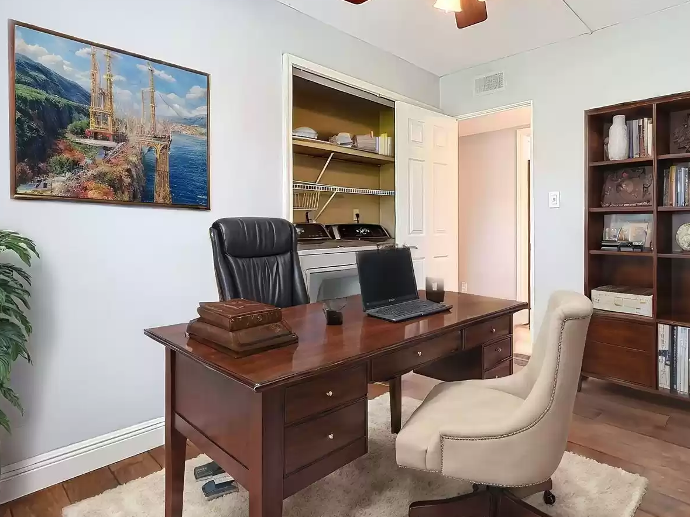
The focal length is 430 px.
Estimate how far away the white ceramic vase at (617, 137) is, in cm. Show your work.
Endpoints: (618, 114), (618, 160)
Physical span ≈ 30.9 cm
Span in pixels = 160 − 114 = 46 px
Distance = focal length × physical span ÷ span in pixels = 430 × 30.9 ÷ 46 = 288.8 cm
